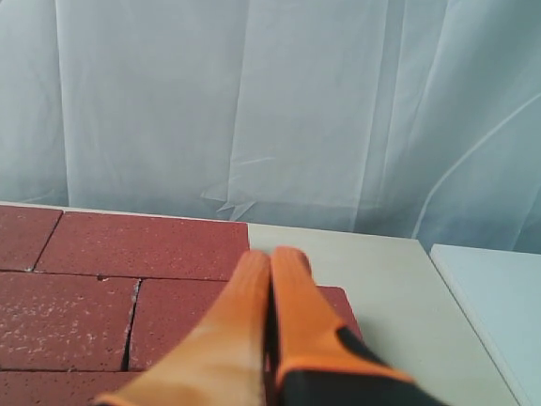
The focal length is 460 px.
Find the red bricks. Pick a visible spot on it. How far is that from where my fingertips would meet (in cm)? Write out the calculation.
Where the fingertips would meet: at (272, 283), depth: about 12.0 cm
Red bricks: at (145, 244), depth: about 56.0 cm
Forward = object depth - fingertip depth = 56.0 - 12.0 = 44.0 cm
Right of the fingertips: about -15.6 cm
Down from the fingertips: about 7.0 cm
Distance = sqrt(forward^2 + right^2 + down^2) = sqrt(44.0^2 + (-15.6)^2 + 7.0^2) = 47.2 cm
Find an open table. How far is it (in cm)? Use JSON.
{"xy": [379, 273], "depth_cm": 67.3}
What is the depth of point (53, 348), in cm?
41.8
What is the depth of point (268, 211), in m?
0.773
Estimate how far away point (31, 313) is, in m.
0.448
